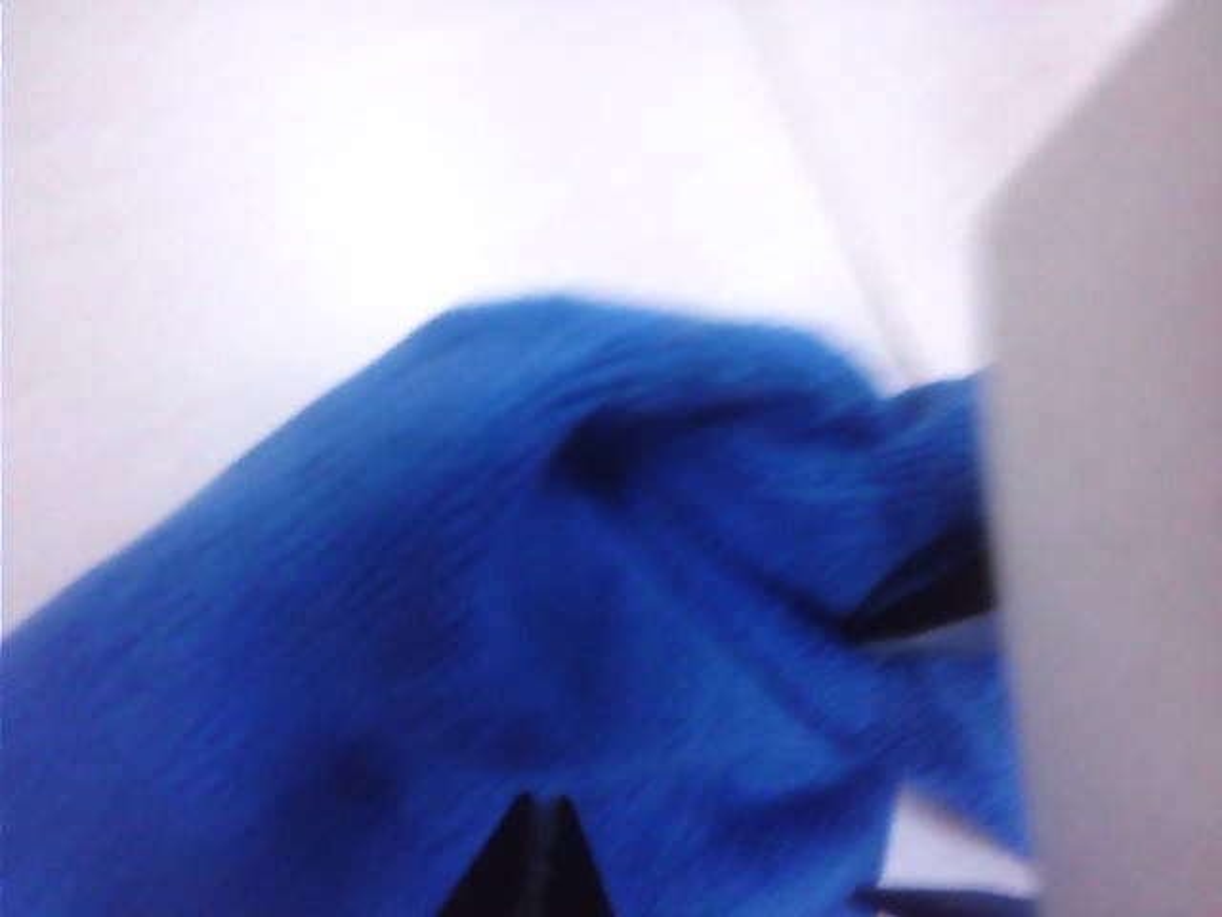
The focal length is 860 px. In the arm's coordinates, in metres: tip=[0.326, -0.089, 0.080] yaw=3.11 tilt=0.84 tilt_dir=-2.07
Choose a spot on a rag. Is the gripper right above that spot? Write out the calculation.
Rag: pixel (478, 631)
Spot straight below the gripper: (439, 763)
Gap right in the image ≈ 0.003 m
Gap up in the image ≈ 0.019 m
Image right, in the arm's axes = (cos(yaw), sin(yaw)) = (cos(3.11), sin(3.11)) = (-1.000, 0.032)
Image up, in the arm's axes = (-sin(yaw), cos(yaw)) = (-0.032, -1.000)
Move = gap right × image right + gap up × image up = 0.003 × (-1.000, 0.032) + 0.019 × (-0.032, -1.000) = (-0.004, -0.019) m
New position = tip + move = (0.326, -0.089) + (-0.004, -0.019) = (0.322, -0.108) m
Distance to move = √((-0.004)² + (-0.019)²) = 0.019 m
Lined up (within 0.02 m)? 0.019 < 0.02, so yes
